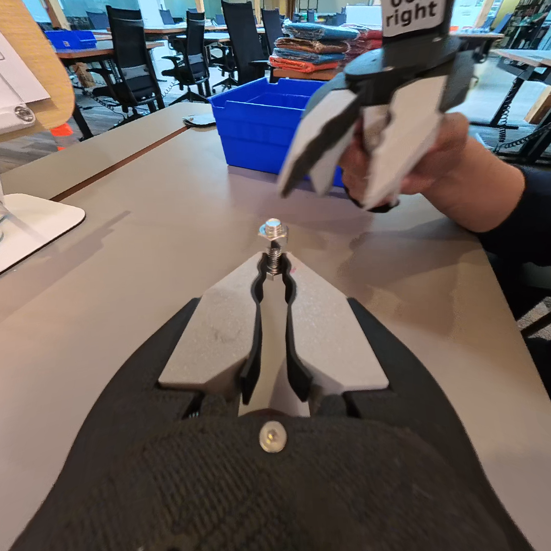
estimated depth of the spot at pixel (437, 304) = 9 inches
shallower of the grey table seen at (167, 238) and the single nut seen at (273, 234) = The single nut
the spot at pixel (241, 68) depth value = 70 inches
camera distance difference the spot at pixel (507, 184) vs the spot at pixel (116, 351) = 2 inches
